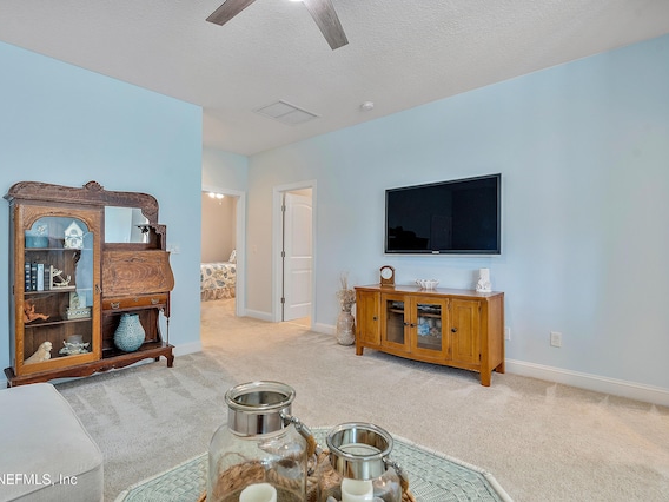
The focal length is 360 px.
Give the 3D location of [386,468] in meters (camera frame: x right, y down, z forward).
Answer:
(0.10, 0.43, 0.70)

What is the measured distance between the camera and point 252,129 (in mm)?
4469

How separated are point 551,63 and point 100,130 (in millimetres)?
3905

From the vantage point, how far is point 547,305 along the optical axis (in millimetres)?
3056

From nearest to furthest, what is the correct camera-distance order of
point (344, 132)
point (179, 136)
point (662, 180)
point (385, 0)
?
point (385, 0)
point (662, 180)
point (179, 136)
point (344, 132)

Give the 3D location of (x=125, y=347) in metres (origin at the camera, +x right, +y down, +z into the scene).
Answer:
(-1.83, 0.84, 3.09)

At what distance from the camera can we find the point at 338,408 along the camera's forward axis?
2441 mm

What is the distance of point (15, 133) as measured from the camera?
274 cm

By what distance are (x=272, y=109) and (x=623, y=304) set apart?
3.61 m

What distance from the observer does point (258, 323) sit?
522cm

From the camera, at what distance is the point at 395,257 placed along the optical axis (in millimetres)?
4015

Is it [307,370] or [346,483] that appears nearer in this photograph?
[346,483]

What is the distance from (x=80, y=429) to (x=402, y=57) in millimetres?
3044

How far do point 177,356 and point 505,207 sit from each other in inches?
138

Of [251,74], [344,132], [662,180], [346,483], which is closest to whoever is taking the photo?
[346,483]

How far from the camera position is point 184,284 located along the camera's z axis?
148 inches

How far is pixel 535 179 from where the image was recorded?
3132 mm

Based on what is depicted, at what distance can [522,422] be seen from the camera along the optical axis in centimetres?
228

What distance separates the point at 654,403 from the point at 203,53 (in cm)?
421

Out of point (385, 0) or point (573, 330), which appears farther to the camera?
point (573, 330)

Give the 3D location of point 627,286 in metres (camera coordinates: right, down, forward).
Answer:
(2.18, 0.27, 2.73)

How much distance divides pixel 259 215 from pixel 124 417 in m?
3.70
